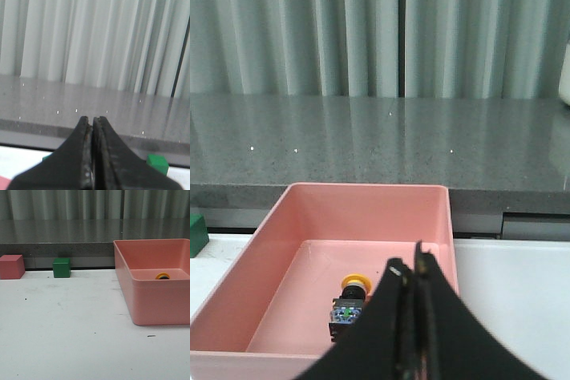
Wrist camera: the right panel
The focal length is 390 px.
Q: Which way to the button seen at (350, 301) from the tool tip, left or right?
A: Left, as far as I can tell.
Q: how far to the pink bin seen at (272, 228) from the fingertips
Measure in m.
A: Close to 0.440 m.
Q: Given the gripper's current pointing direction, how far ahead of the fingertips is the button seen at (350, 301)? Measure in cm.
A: Something like 28.4 cm.
